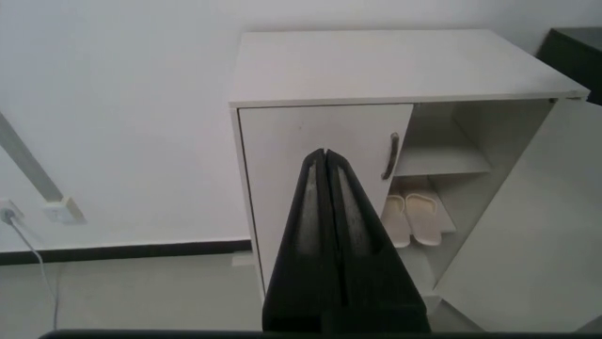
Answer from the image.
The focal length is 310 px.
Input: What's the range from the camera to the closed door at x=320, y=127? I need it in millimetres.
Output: 417 mm.
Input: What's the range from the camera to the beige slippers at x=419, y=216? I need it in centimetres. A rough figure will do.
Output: 76 cm.
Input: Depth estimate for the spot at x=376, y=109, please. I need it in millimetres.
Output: 409 mm.
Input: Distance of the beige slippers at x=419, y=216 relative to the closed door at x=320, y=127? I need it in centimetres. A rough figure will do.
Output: 47 cm.
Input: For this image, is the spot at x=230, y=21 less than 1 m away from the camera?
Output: Yes.
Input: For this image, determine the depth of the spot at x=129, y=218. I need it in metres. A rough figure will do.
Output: 0.92 m.
